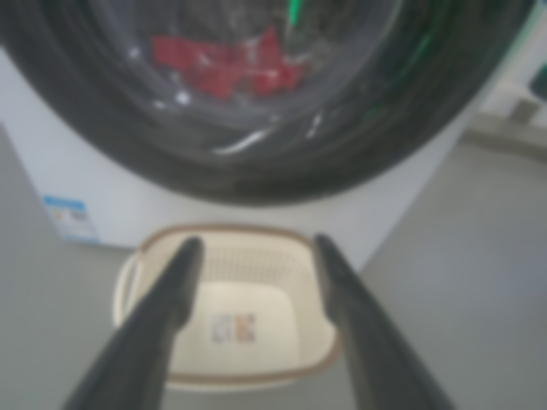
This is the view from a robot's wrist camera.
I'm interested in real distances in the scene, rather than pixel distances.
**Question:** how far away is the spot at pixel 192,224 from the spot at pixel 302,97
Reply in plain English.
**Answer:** Estimated: 11 in.

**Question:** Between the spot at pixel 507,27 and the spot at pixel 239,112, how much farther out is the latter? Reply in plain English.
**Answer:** About 5 in.

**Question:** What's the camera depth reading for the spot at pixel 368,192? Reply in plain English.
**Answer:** The camera is 16 in from the spot at pixel 368,192.

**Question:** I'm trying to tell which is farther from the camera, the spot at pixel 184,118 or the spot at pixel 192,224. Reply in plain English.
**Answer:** The spot at pixel 192,224 sits farther back.

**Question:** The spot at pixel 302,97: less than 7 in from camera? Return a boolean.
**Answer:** false

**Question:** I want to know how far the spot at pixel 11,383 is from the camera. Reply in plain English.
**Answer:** 14 in, roughly.

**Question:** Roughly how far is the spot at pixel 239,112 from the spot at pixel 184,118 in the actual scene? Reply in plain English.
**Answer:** Straight line: 3 in.

